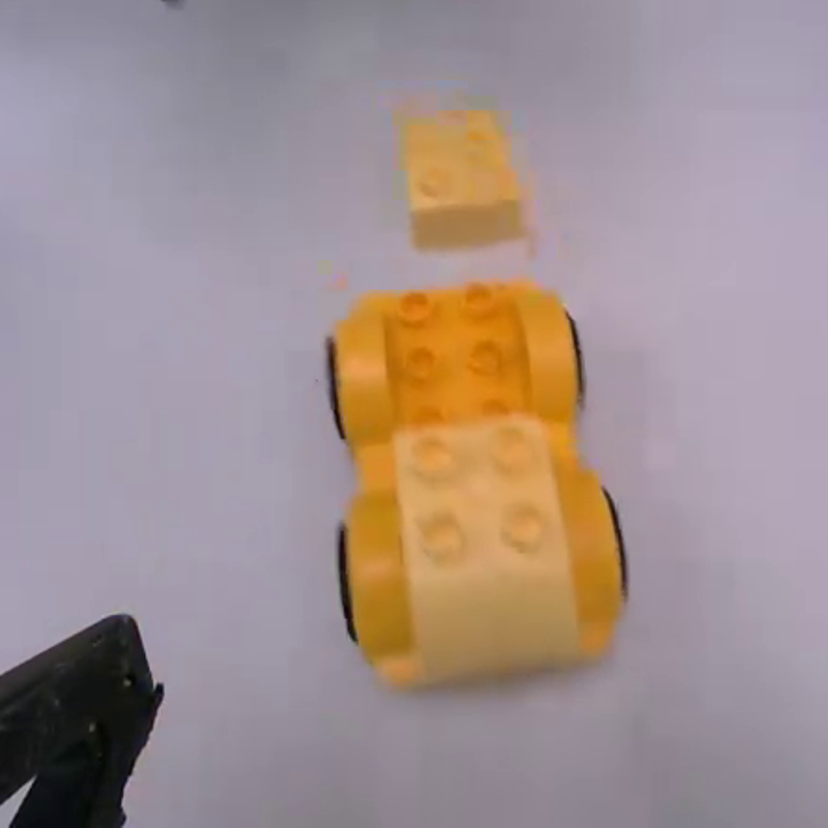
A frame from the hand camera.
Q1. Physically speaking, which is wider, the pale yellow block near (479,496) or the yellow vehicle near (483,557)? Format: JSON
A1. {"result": "yellow vehicle"}

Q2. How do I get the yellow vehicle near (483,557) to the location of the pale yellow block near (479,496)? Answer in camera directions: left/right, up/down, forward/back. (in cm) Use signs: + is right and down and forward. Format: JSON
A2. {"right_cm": -0.1, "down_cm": -1.1, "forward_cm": 0.6}

